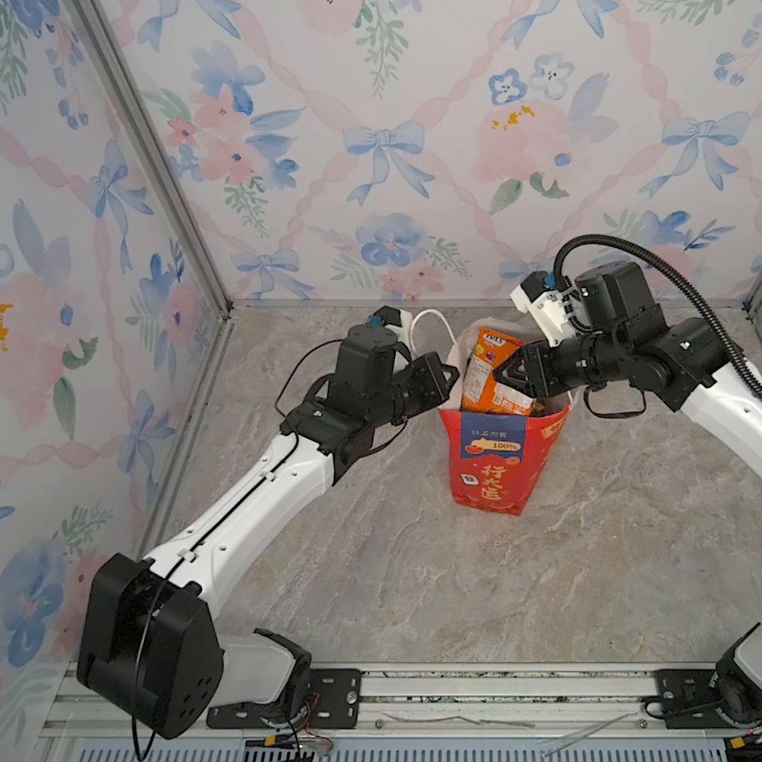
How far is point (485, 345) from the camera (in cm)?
79.6
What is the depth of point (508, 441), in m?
0.761
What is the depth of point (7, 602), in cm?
66.2
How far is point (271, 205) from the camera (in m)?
1.078
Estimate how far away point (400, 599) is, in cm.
84.1
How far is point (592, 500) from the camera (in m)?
0.946
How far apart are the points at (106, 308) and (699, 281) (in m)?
1.148
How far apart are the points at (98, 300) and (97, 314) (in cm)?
2.2
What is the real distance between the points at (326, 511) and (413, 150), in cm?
64.8
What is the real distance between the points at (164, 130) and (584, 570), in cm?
101.1
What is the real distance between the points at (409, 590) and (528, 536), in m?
0.206
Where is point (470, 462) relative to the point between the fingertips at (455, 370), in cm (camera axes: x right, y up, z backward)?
2.2, -13.4, -0.4
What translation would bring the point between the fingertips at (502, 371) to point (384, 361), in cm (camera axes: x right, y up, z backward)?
-14.1, 1.4, 12.1
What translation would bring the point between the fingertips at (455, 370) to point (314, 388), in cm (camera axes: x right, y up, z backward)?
-16.0, -1.8, 17.4
